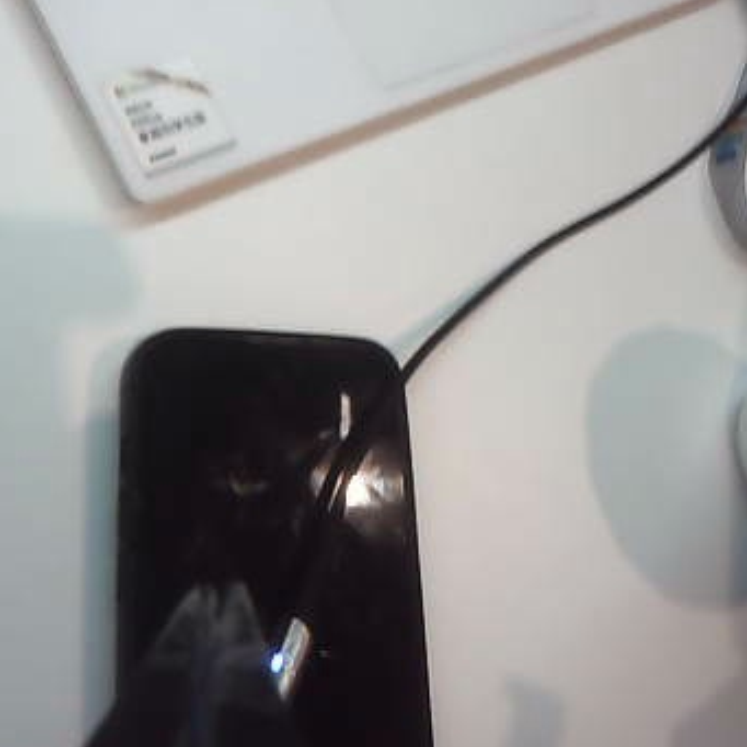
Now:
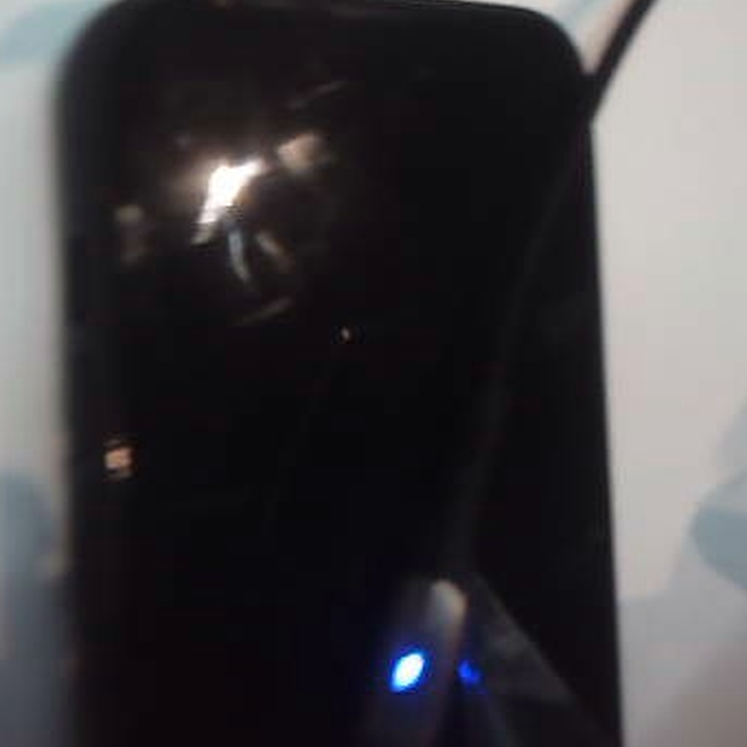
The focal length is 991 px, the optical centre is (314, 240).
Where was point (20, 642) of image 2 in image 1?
[85, 645]
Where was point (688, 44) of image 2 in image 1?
[497, 357]
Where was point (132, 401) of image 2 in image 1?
[141, 522]
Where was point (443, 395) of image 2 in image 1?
[308, 539]
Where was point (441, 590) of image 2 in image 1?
[298, 639]
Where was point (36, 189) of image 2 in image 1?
[108, 428]
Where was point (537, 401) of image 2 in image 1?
[370, 551]
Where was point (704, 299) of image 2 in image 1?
[517, 513]
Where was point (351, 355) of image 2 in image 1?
[255, 512]
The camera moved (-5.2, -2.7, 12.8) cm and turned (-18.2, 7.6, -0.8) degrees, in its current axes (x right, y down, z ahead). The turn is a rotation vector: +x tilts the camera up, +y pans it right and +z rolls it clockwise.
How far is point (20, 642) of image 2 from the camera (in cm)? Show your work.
Match in image 1: (85, 645)
Lens distortion: small
Corrected for the turn = (85, 645) rotated by (18.2, -7.6, 0.8) degrees = (-40, 314)
Disparity in y = 314 - 642 = -328 px
Pixels from centre = 314 - 240 = 74 px
Depth = (focal length * move down - pixels from centre * move ahead) / disparity = (991 * (-2.7) - 74 * 12.8) / (-328) = (-2675.7 - 947.2) / (-328) = -3622.9 / (-328) = 11.0 cm
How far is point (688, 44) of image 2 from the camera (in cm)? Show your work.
Match in image 1: (497, 357)
Lens distortion: small
Corrected for the turn = (497, 357) rotated by (18.2, -7.6, 0.8) degrees = (365, 41)
Disparity in x = 365 - 688 = -323 px
Pixels from centre = 365 - 314 = 51 px
Depth = (focal length * move right - pixels from centre * move ahead) / disparity = (991 * (-5.2) - 51 * 12.8) / (-323) = (-5153.2 - 652.8) / (-323) = -5806 / (-323) = 18.0 cm
